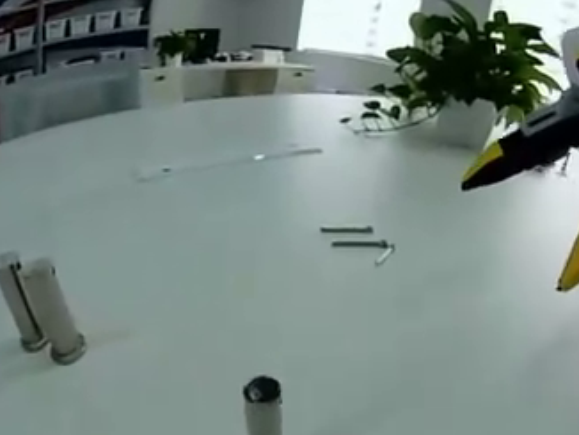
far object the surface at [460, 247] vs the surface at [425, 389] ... the surface at [460, 247]
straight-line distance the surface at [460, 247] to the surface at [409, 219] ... 68 mm
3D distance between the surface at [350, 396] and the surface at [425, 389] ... 47 mm
